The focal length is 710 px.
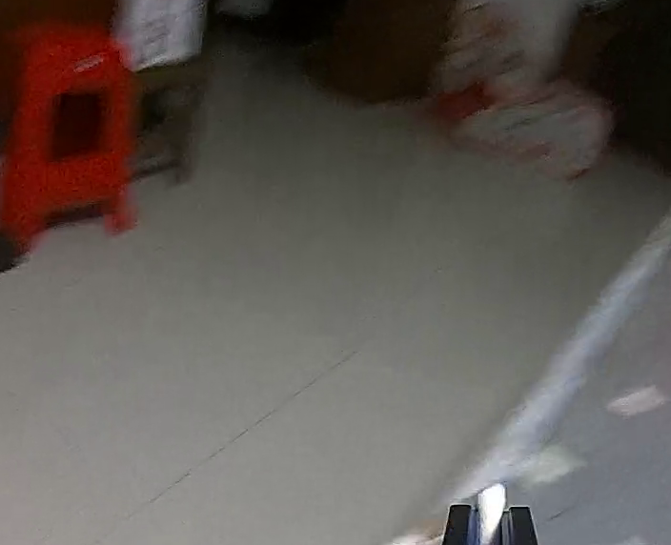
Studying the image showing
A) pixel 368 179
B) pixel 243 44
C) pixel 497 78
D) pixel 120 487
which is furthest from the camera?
pixel 243 44

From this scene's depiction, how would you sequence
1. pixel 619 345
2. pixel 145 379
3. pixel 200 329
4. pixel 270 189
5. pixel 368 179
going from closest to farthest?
pixel 619 345 < pixel 145 379 < pixel 200 329 < pixel 270 189 < pixel 368 179

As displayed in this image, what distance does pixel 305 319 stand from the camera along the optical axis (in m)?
1.682

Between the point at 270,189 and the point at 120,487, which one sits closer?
the point at 120,487

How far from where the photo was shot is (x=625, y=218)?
3089 millimetres

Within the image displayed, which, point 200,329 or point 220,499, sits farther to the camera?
point 200,329

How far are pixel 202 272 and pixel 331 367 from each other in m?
0.457

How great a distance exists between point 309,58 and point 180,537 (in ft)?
11.383

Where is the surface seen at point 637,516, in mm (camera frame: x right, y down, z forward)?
(137, 113, 291)

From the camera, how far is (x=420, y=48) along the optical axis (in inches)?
152.36

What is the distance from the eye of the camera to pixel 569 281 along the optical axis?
2260 millimetres

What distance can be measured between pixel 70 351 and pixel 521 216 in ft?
6.125

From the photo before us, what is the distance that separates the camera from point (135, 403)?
128.3 centimetres

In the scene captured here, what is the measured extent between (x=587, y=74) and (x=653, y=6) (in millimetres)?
793

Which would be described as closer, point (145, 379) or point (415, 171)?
point (145, 379)

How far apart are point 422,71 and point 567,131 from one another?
3.494 feet

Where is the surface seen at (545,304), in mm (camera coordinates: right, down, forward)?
(627, 92, 2054)

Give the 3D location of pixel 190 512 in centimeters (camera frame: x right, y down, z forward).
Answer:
(-24.5, 37.3, 107.7)

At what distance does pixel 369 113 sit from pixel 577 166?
108.0cm

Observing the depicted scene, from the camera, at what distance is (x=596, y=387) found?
0.389 metres

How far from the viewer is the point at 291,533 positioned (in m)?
1.084

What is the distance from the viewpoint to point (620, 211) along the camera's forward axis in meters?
3.189

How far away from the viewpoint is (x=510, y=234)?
2.490 m
